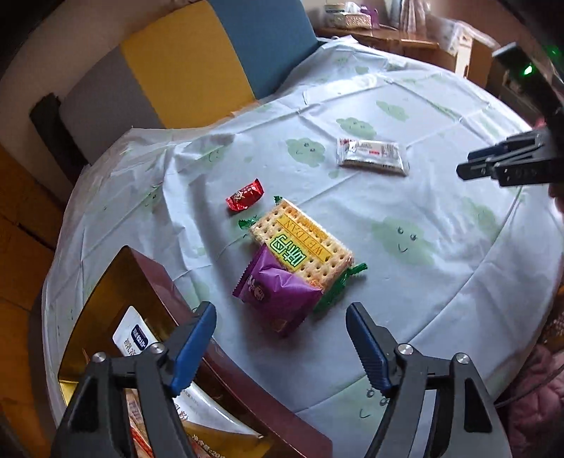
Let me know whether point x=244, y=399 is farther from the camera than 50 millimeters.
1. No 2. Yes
2
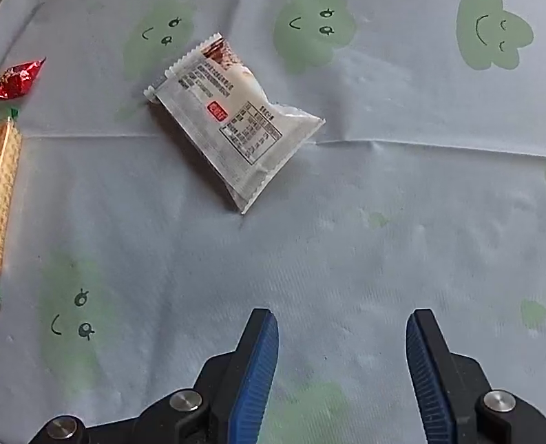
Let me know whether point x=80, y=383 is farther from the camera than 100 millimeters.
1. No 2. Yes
2
